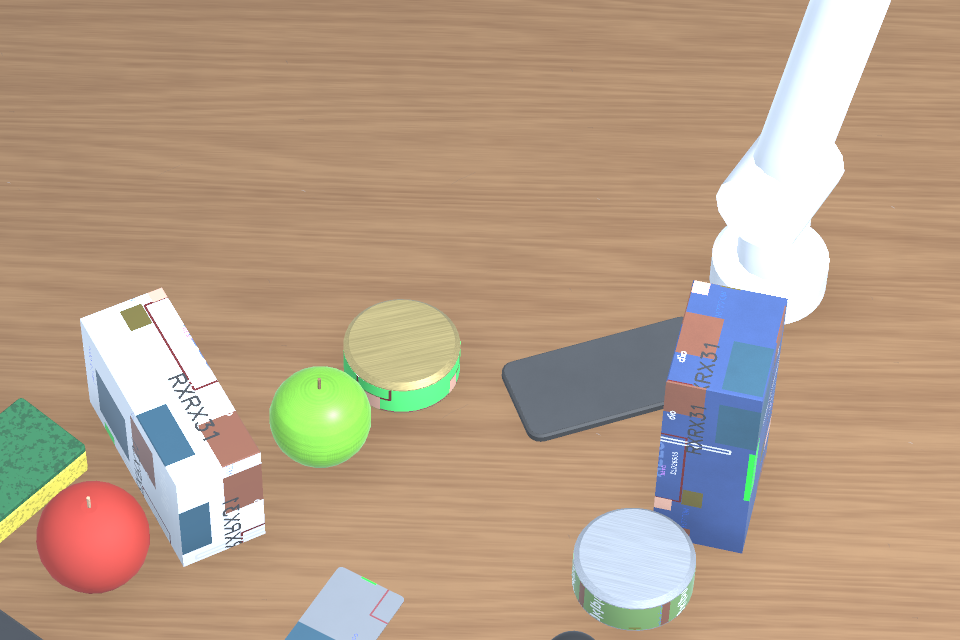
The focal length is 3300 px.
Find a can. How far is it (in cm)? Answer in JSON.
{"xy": [633, 569], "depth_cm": 226.4}
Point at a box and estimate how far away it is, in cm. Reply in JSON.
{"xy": [173, 426], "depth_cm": 225.7}
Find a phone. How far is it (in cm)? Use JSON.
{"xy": [593, 381], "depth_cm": 240.1}
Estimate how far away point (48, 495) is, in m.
2.326
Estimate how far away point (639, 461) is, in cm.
236.6
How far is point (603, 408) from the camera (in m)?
2.385
